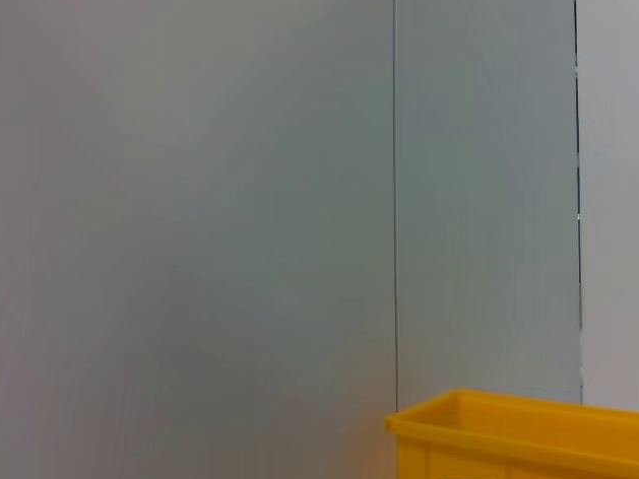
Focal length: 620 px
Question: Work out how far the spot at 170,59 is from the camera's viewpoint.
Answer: around 42 cm

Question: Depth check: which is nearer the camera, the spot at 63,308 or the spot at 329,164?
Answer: the spot at 63,308

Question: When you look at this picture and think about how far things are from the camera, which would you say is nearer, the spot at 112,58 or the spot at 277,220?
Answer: the spot at 112,58

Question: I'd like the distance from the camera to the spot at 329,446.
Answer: around 51 cm

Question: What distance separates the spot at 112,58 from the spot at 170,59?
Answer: around 4 cm

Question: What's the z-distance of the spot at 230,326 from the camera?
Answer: around 45 cm

